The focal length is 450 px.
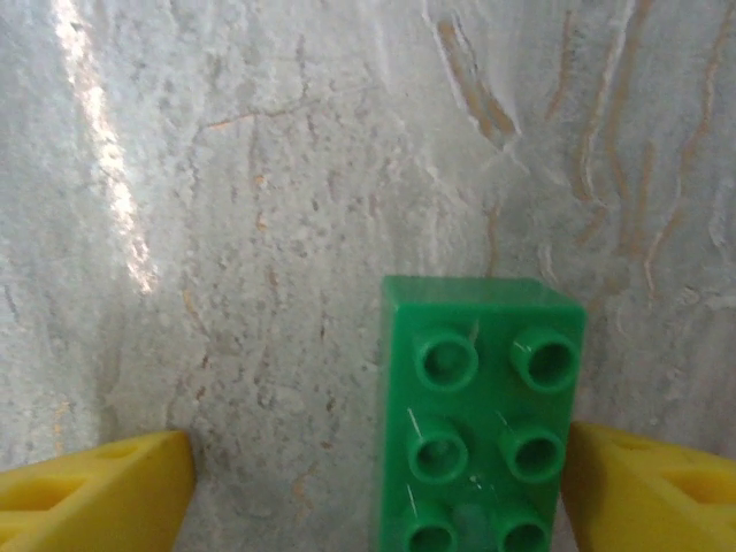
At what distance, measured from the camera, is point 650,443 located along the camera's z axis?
0.079 metres

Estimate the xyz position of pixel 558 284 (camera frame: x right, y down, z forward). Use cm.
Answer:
(3.8, 0.2, 9.0)

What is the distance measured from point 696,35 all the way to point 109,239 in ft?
0.372

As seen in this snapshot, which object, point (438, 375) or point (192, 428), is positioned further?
point (192, 428)

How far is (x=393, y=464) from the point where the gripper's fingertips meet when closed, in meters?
0.019

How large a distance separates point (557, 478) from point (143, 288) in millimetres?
82

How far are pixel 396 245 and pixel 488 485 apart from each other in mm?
45

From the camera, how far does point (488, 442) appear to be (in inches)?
2.95

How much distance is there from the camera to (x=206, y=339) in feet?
0.286

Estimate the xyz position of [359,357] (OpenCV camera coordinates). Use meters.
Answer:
(-0.002, 0.016, 0.090)

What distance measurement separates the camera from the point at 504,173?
8.4 cm

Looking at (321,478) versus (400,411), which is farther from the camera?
(321,478)

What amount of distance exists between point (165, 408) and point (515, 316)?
0.070 meters

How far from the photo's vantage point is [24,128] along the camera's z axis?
76 millimetres

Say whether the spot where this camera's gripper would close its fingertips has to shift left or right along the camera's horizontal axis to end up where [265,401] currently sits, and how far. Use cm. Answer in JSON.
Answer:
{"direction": "left", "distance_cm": 2.2}

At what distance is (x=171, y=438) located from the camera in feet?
0.282

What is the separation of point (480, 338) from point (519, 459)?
22 millimetres

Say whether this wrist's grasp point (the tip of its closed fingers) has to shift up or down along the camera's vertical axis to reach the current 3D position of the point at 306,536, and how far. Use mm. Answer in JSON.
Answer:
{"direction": "down", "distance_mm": 22}

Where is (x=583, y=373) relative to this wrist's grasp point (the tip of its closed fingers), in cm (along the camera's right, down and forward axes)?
(4.5, -1.5, 0.2)

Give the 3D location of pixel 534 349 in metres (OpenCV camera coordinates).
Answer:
(0.025, 0.011, 0.068)

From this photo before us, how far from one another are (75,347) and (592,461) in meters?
0.098

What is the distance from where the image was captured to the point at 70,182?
79 millimetres

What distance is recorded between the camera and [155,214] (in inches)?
3.19

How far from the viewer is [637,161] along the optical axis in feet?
0.281
